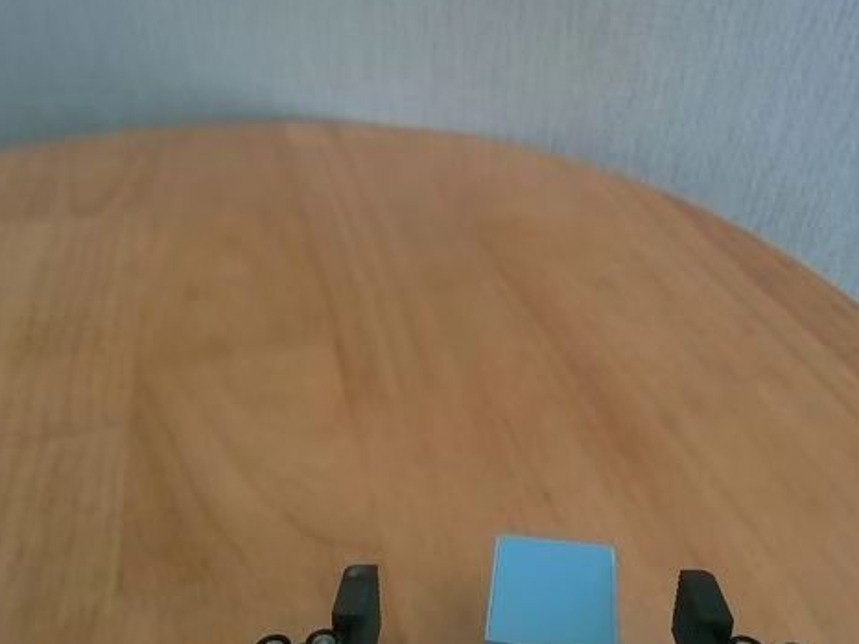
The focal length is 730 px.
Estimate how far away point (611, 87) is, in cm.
42.4
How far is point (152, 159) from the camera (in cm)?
41.8
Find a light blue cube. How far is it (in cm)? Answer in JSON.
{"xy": [553, 591], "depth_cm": 17.4}
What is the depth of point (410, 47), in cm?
43.3
